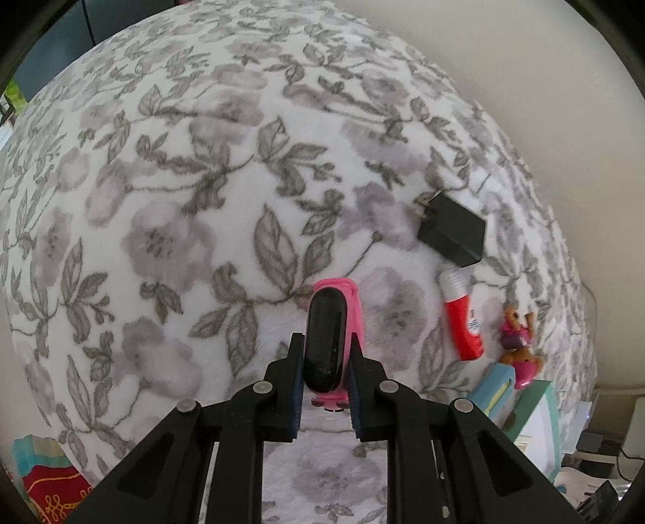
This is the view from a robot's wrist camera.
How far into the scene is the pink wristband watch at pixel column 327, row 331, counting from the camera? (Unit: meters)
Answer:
0.102 m
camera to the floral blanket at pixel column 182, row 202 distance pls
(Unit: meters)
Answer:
0.150 m
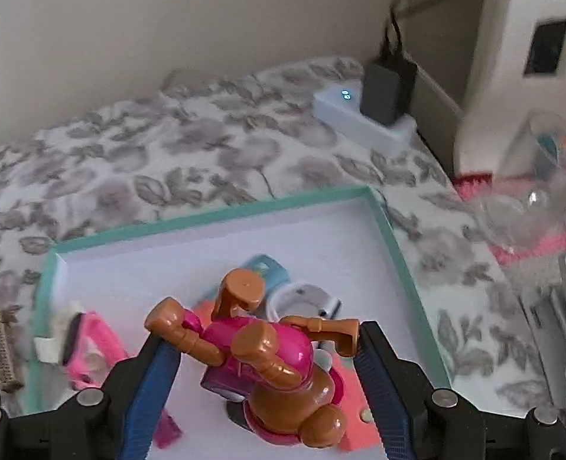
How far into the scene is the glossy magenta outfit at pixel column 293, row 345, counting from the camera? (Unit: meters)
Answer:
0.097 m
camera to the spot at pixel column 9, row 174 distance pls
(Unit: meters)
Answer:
0.403 m
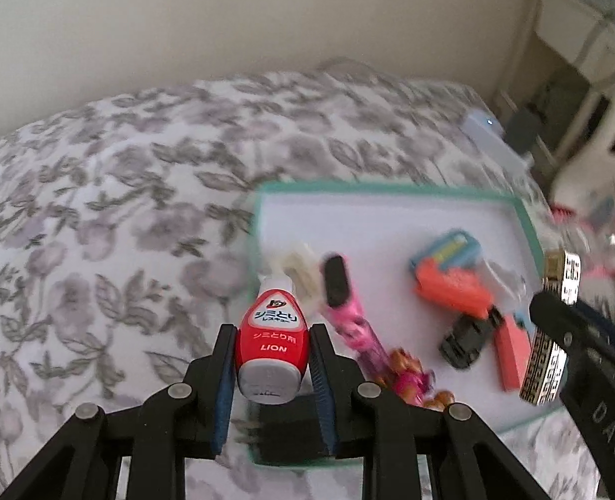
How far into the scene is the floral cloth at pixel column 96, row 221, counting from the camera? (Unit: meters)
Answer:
0.283 m
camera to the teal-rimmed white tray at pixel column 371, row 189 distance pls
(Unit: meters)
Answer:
0.288 m
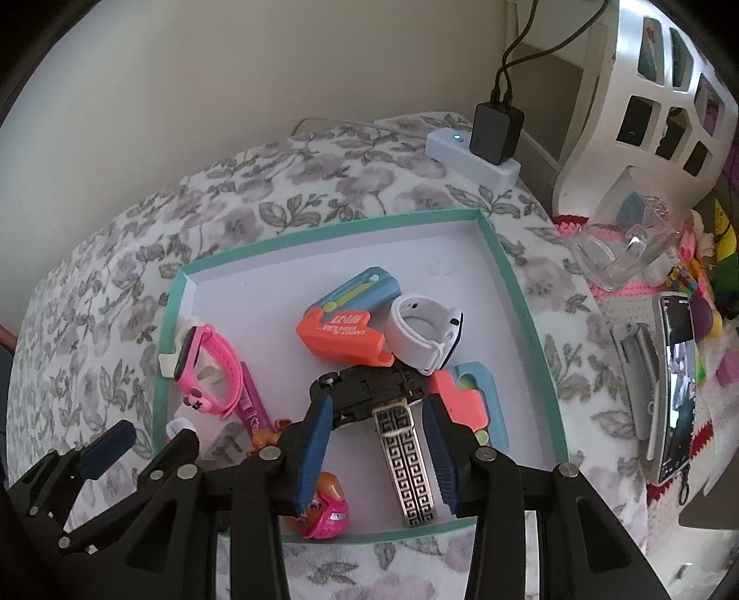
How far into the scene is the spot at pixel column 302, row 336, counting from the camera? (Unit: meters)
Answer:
0.189 m
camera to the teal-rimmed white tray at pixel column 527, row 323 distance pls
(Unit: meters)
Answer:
0.183 m
